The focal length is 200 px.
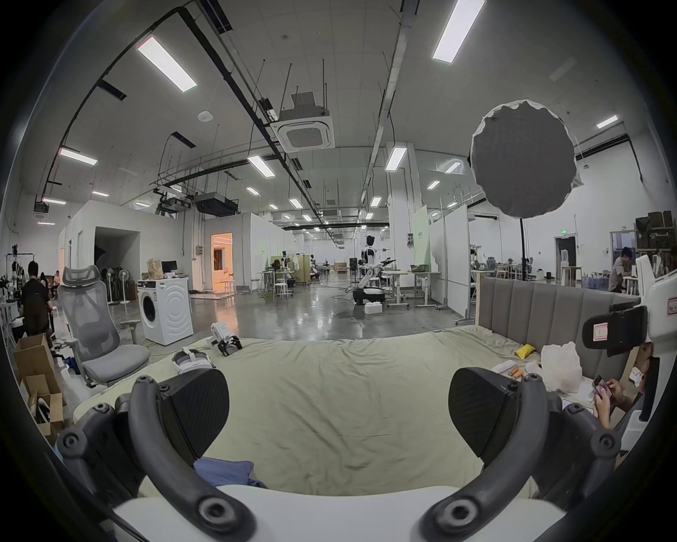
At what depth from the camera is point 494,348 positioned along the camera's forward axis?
81.4 centimetres

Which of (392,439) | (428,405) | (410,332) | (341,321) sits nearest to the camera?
(392,439)

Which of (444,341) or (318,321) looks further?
(318,321)

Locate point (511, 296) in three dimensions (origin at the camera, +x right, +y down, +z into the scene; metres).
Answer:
(0.997, 0.143, 0.871)

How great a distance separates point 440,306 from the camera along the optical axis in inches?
140.34

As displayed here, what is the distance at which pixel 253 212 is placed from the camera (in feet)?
24.194

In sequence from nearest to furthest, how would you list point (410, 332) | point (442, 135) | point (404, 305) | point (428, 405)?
point (428, 405) → point (410, 332) → point (404, 305) → point (442, 135)

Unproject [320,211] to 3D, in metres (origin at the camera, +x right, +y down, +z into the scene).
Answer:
(-0.750, -2.445, 7.943)

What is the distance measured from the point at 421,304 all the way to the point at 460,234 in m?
1.821

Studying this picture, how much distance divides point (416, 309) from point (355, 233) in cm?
442.8

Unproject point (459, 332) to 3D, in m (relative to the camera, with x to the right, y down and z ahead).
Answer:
(0.804, 0.405, 1.140)

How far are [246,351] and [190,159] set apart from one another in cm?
800.9

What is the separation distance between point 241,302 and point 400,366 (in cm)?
509.0

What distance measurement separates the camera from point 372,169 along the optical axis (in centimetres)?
637.2

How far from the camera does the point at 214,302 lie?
490.2 cm

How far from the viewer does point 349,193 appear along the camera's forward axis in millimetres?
7831

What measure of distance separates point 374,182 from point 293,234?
146.25 inches

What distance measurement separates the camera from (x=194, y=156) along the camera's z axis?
5.171 meters

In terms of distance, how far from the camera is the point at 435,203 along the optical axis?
289.20 inches

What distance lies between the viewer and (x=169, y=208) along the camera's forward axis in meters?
5.336

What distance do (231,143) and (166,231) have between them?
3857mm

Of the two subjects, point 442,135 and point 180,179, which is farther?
point 442,135

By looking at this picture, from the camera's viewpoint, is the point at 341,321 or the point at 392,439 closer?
the point at 392,439
